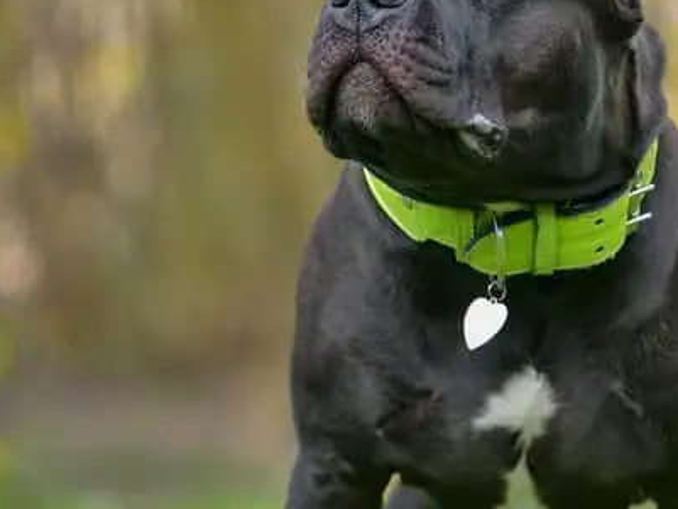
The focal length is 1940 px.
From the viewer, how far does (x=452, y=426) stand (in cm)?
255

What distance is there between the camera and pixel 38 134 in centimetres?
813

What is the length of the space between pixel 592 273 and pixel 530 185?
15 cm

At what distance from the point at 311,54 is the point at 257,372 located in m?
5.94

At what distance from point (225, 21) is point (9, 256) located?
137 centimetres

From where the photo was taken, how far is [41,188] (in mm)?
8191

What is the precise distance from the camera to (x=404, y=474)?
103 inches

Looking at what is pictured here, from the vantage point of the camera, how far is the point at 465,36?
249cm

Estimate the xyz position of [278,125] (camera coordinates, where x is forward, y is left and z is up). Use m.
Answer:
(8.13, 0.25, 0.54)

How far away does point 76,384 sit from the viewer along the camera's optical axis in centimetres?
842

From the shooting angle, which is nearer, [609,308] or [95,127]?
[609,308]

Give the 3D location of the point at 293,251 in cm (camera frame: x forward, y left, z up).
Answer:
(822, 19, 1)

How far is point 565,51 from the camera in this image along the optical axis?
2.54m

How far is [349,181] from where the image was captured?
2790mm

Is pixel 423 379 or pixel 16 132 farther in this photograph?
pixel 16 132

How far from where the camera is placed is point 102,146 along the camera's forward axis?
27.1 ft

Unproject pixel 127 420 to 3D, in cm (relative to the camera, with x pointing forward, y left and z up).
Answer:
(834, 91, -71)

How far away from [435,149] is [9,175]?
5.92 m

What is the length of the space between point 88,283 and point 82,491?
0.98 metres

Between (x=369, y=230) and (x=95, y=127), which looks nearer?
(x=369, y=230)

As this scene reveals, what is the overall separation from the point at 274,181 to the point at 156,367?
102cm
